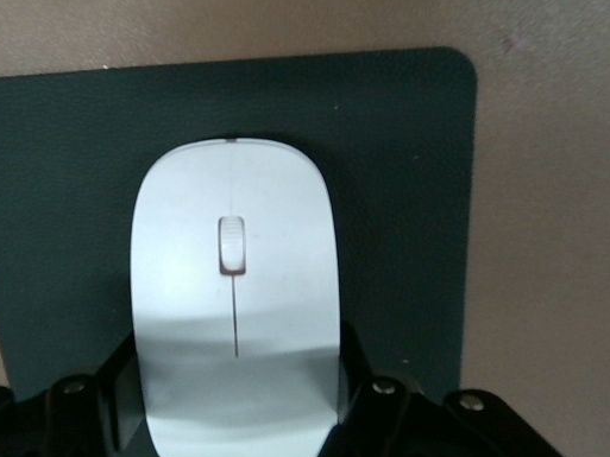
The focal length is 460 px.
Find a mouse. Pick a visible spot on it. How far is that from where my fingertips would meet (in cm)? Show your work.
Where the fingertips would meet: pixel (244, 357), depth ≈ 16.4 cm
Mouse: pixel (234, 266), depth ≈ 13.3 cm
Ahead = object depth - fingertip depth = 13.3 - 16.4 = -3.1 cm
Right of the fingertips ≈ -0.1 cm
Down from the fingertips ≈ -3.8 cm
Straight-line distance = sqrt(ahead^2 + right^2 + down^2) = sqrt((-3.1)^2 + (-0.1)^2 + (-3.8)^2) = 4.9 cm
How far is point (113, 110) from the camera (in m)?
0.143
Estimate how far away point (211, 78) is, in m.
0.141
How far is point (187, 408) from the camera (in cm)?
13.8
